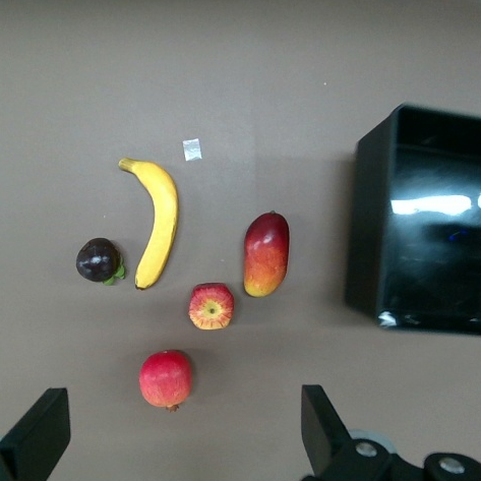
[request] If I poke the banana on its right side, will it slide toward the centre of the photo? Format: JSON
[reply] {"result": "no"}
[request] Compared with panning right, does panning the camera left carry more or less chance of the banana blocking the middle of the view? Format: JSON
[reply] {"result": "more"}
